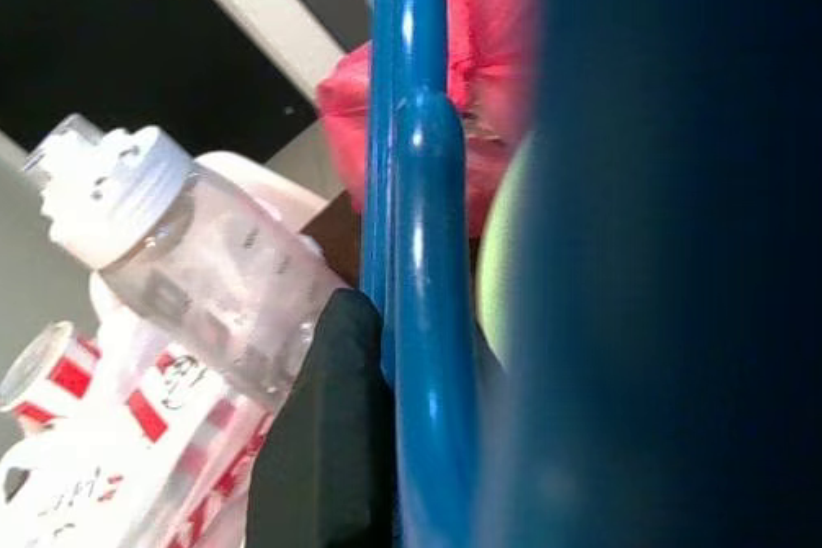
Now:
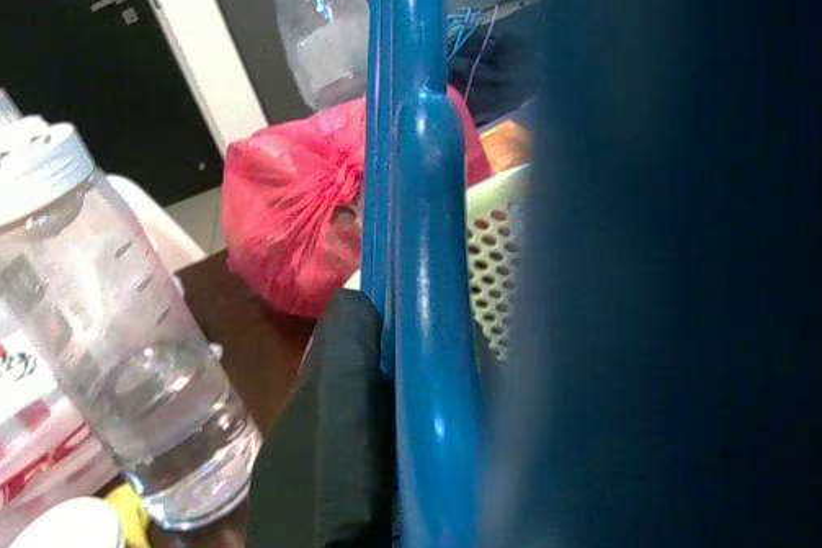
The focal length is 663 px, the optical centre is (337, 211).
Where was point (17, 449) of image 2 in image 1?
[217, 449]
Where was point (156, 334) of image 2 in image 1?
[308, 307]
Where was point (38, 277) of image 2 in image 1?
[177, 286]
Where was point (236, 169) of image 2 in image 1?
[332, 109]
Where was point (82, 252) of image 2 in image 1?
[212, 249]
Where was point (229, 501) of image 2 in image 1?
hidden
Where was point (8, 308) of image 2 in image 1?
[161, 328]
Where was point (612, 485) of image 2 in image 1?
on the gripper
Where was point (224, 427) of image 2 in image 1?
hidden
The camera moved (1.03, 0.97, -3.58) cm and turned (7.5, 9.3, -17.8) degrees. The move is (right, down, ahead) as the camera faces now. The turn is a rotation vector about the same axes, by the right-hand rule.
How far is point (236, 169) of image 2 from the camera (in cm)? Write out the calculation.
Same point in image 1: (332, 109)
Lens distortion: small
Corrected for the turn = (332, 109) rotated by (-7.5, -9.3, 17.8) degrees = (244, 181)
Parallax in y = 181 − 169 = 12 px
Pixels from centre = 181 − 211 = -30 px
Depth = (focal length × move down − pixels from centre × move ahead) / parallax = (663 × 0.97 − (-30) × (-3.58)) / 12 = (643.11 − 107.4) / 12 = 535.71 / 12 = 44.6 cm
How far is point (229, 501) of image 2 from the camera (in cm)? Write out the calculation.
Same point in image 1: hidden, so can't triangulate
Depth by eye ≈ 35.5 cm
